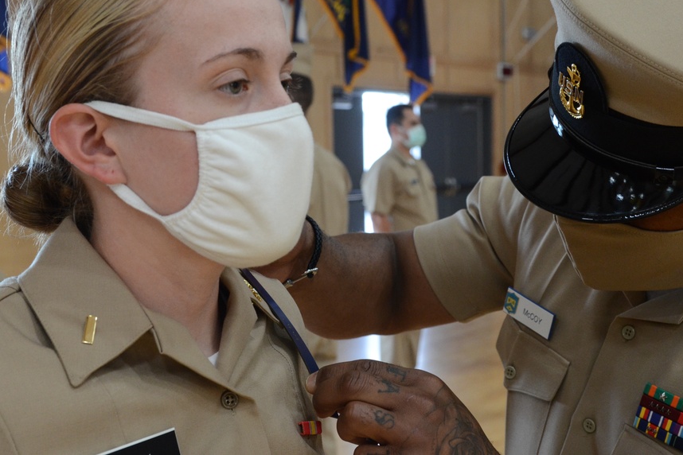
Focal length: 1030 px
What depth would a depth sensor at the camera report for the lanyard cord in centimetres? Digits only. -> 82.0
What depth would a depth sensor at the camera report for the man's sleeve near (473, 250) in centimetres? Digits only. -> 101.6
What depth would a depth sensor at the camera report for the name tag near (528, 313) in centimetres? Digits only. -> 95.8
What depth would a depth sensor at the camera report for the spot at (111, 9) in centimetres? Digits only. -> 70.7
